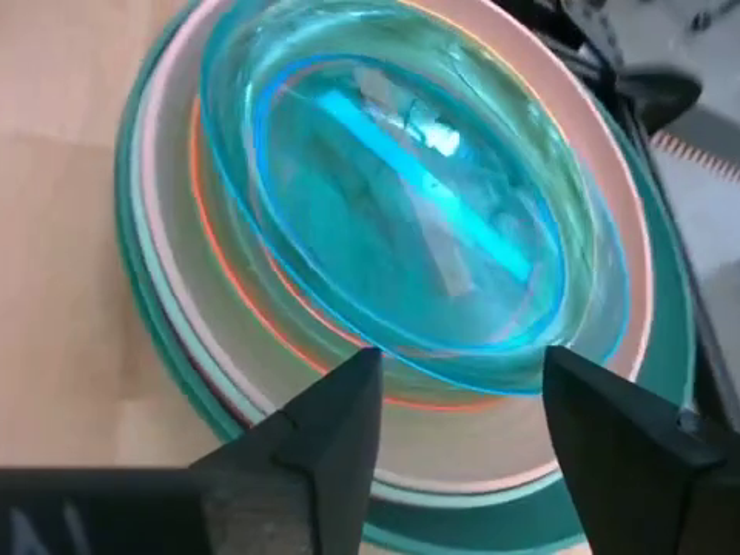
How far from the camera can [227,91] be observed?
0.147 metres

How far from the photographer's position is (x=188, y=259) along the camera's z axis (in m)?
0.126

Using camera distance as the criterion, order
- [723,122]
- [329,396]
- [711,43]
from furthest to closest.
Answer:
[711,43] > [723,122] > [329,396]

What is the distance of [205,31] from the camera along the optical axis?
146 mm

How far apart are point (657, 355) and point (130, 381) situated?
0.704 feet

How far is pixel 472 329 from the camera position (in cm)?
16.2

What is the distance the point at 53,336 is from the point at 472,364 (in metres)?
0.128

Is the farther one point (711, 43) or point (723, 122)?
point (711, 43)

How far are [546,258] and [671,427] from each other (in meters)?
0.123

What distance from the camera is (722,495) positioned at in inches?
1.97

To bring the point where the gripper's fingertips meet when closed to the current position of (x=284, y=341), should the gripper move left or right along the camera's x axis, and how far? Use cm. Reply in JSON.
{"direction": "left", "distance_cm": 4.2}

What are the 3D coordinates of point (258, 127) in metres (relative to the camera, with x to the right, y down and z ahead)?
(-0.033, -0.045, 0.152)

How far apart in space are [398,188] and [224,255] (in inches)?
2.50

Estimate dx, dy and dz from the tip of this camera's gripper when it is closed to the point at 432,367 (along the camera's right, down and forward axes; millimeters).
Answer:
(-1, 8, 43)

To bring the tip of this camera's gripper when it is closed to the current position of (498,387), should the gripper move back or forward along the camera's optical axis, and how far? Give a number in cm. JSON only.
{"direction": "forward", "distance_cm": 4.9}

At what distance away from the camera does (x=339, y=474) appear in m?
0.070

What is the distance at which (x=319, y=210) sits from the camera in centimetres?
15.6

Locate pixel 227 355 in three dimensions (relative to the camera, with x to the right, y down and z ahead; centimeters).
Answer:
(-3.4, 1.9, 12.2)

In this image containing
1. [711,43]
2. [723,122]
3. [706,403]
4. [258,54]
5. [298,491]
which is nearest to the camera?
[298,491]

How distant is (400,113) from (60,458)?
150 mm

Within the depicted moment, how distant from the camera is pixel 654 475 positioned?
62 millimetres

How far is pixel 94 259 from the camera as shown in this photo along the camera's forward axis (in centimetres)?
17.2

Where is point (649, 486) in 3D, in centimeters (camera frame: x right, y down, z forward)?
(3.8, 2.8, 6.3)

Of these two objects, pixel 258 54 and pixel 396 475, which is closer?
pixel 396 475

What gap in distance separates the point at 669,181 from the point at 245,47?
8.128ft

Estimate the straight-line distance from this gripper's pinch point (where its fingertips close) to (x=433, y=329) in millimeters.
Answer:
50

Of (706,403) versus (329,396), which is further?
(706,403)
